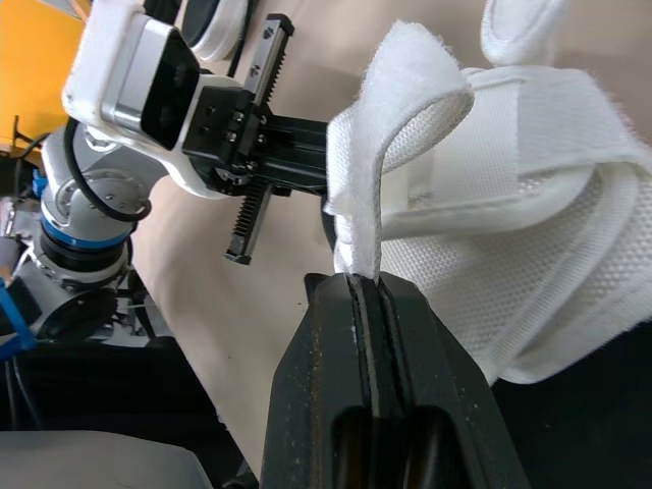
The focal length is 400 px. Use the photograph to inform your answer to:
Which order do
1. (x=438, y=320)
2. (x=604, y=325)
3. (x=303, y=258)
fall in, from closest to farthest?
(x=438, y=320)
(x=604, y=325)
(x=303, y=258)

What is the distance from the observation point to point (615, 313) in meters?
0.097

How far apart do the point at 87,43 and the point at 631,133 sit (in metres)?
0.176

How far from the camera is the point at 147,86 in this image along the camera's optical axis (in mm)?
152

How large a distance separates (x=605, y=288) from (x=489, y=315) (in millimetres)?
28

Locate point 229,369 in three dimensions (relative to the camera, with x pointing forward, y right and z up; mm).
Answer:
(290, -70, -90)

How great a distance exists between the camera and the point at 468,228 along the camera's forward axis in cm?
10.8

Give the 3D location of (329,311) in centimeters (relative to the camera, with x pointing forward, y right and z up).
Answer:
(7.1, 0.1, -1.2)

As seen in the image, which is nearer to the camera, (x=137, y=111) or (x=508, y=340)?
(x=508, y=340)

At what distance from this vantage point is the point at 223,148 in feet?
0.616

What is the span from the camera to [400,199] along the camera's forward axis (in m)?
0.114

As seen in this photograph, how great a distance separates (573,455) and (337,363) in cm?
11.8

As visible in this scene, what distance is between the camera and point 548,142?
0.099 metres

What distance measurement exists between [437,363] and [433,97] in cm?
4.8

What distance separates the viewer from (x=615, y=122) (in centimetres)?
9.7

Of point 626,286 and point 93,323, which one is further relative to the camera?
point 93,323

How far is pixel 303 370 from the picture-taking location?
2.50 inches

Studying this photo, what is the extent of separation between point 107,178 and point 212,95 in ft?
0.307

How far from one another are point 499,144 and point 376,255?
4.8 centimetres

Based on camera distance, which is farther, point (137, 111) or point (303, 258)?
point (303, 258)

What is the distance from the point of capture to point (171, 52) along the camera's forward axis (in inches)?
6.23

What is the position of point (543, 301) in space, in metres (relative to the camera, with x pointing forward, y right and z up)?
(0.100, 0.055, -0.014)

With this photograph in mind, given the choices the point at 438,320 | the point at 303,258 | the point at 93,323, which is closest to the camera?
the point at 438,320
